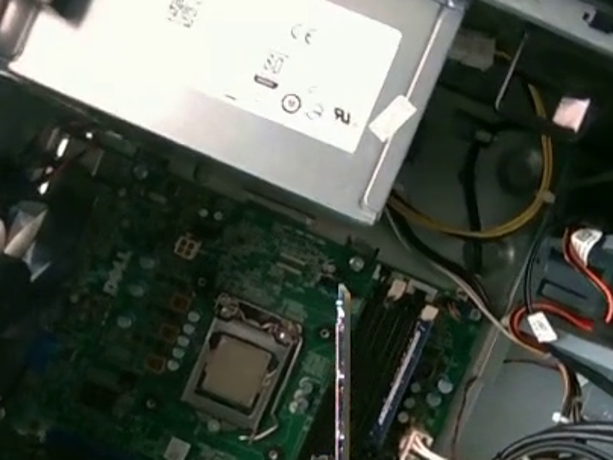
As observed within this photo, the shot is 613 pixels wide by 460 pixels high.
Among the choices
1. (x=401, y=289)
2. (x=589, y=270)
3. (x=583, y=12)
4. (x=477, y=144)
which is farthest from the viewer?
(x=477, y=144)

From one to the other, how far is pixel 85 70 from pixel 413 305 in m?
0.205

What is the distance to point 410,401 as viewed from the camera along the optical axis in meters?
0.327

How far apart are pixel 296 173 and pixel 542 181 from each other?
14.8cm

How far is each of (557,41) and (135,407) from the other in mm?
279

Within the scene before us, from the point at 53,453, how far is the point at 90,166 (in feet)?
0.501

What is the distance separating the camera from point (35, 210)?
9.89 inches

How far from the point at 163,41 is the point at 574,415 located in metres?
0.261

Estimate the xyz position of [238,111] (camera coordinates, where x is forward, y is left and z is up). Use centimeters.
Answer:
(19.8, 2.2, 3.9)

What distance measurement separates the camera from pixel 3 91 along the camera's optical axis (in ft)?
0.721

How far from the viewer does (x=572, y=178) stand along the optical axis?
1.127 ft

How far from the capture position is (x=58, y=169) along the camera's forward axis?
301 millimetres

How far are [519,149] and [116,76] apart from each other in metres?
0.241

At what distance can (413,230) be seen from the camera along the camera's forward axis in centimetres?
34.3

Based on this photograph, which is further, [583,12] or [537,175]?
[537,175]

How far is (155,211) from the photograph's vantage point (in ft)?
1.113

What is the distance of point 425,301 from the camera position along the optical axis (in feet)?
1.082

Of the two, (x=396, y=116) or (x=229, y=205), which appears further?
(x=229, y=205)

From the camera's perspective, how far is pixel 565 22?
190 mm

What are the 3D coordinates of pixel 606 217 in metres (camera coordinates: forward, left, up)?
(0.287, -0.144, 0.006)

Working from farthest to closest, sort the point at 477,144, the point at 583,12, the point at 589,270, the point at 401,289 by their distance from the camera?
the point at 477,144
the point at 401,289
the point at 589,270
the point at 583,12

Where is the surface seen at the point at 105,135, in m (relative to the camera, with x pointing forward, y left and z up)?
(0.344, 0.114, 0.053)
